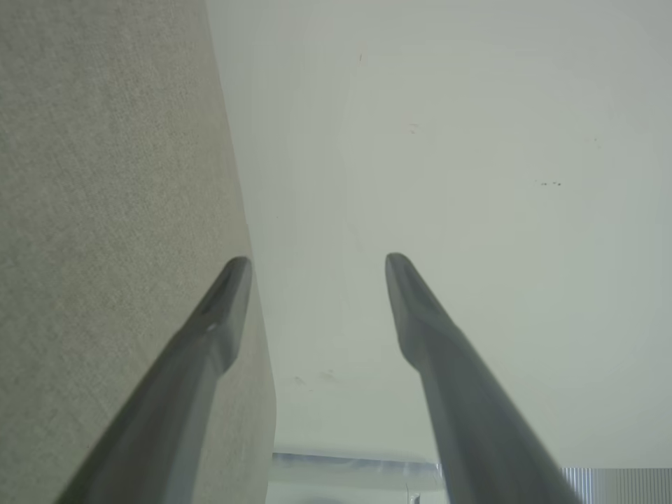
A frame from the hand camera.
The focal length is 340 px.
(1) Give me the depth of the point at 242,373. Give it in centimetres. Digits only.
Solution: 40.4
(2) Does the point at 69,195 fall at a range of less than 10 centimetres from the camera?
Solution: nope
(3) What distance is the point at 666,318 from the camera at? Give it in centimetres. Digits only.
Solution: 72.3
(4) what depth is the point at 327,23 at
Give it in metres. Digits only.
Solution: 0.469
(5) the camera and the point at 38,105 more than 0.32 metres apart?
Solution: nope
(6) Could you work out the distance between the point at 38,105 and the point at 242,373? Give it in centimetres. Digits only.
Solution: 34.0
